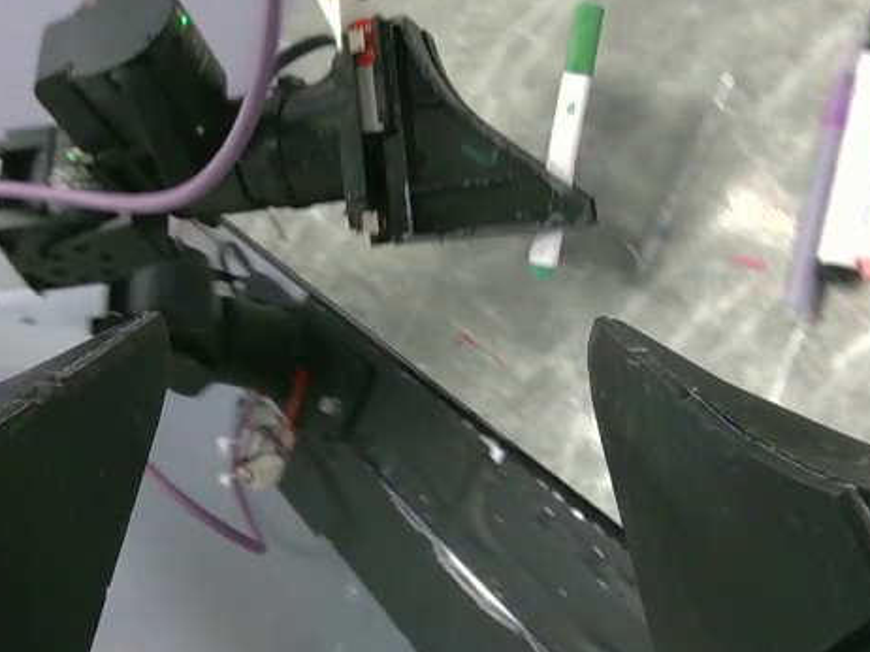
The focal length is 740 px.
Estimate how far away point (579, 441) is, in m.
0.358
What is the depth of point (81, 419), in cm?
11.2
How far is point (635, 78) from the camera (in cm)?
39.2
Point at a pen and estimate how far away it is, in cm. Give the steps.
Pixel: (803, 293)
Edges: (799, 317), (839, 77)
Size in pixels = √((839 - 799)² + (317 - 77)²) = 243 px
True size ≈ 10.0 cm
Depth = focal length × true size / size in pixels = 740 × 10.0 / 243 = 30.5 cm
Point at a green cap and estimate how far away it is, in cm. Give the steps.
Pixel: (588, 16)
Edges: (578, 74), (591, 3)
Size in pixels = √((591 - 578)² + (74 - 3)²) = 72 px
True size ≈ 3.0 cm
Depth = focal length × true size / size in pixels = 740 × 3.0 / 72 = 30.8 cm
